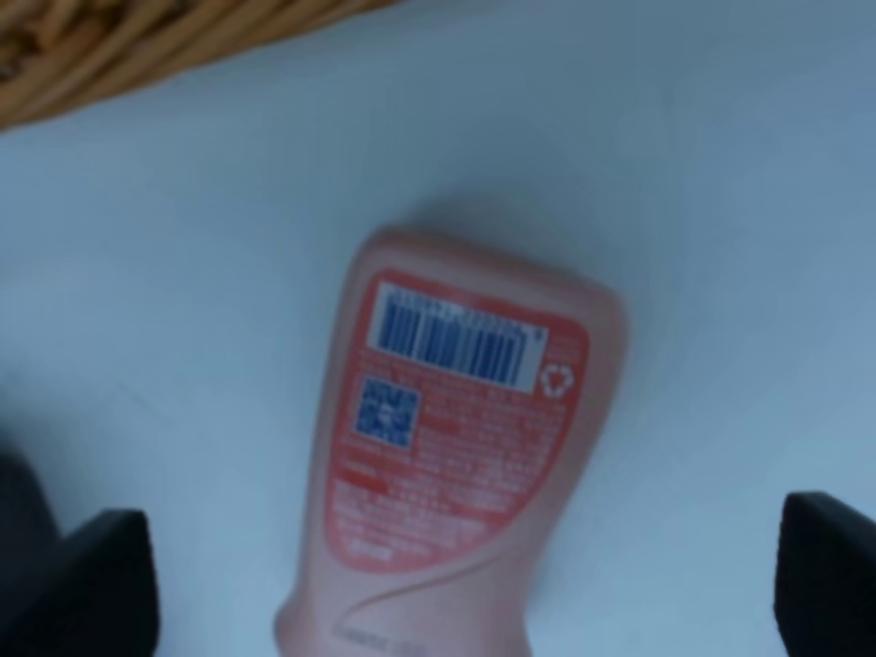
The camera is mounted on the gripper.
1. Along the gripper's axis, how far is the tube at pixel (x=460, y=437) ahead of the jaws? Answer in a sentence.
Looking down the gripper's axis, the fingertips are behind the tube at pixel (x=460, y=437) by 0.038 m.
